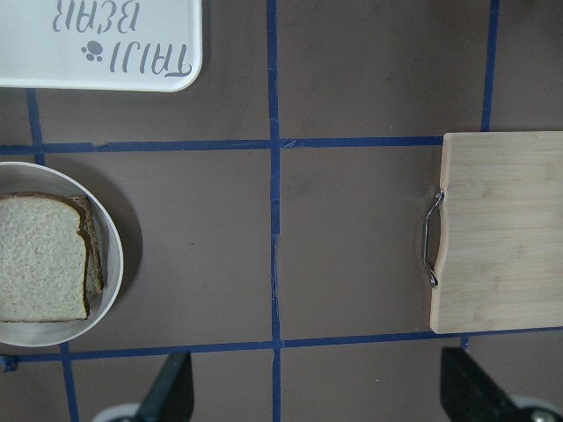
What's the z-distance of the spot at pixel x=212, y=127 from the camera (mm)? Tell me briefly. 431 millimeters or so.
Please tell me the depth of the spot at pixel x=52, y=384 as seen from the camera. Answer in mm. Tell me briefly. About 477 millimeters.
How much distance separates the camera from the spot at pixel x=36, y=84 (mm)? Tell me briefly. 399 millimeters, roughly.
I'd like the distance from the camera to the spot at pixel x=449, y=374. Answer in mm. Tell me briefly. 137 millimeters.
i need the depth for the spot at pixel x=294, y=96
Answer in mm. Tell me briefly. 432 millimeters or so.
